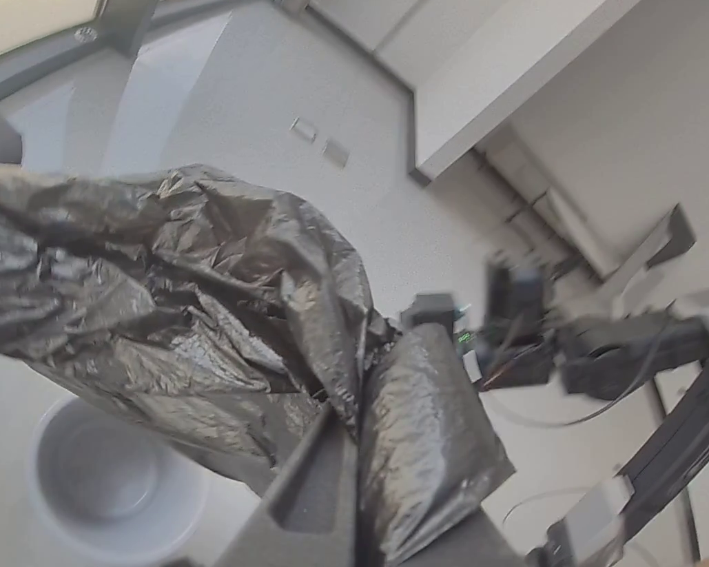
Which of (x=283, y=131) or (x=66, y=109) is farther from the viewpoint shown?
(x=283, y=131)

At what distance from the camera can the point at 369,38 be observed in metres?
2.251

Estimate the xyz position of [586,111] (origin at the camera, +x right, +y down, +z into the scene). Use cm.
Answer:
(183.9, -127.1, 225.8)

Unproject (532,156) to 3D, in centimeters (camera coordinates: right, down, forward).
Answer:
(145.0, -97.7, 256.4)

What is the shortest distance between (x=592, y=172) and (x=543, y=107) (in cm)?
81.3

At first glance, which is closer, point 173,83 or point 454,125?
point 173,83

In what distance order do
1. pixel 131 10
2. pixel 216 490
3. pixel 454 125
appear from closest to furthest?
1. pixel 216 490
2. pixel 131 10
3. pixel 454 125

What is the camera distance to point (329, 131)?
152.1 centimetres

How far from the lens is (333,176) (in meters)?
1.373

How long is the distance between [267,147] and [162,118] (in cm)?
38.6

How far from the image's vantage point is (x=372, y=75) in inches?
90.23

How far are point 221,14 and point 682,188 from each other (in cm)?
410.3

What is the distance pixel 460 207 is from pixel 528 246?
0.916m

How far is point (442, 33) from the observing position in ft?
7.083

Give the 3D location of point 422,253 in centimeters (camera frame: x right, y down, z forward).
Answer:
(29.0, -12.6, 152.1)

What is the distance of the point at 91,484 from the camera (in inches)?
19.33

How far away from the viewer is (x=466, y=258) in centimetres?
178.3

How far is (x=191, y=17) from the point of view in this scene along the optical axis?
48.05 inches

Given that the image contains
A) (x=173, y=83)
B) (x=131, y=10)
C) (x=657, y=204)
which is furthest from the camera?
(x=657, y=204)

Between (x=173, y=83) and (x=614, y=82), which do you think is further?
(x=614, y=82)

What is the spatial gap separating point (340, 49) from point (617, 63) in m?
2.124

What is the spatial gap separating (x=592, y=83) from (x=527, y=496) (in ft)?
8.886

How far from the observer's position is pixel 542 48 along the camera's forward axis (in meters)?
1.249
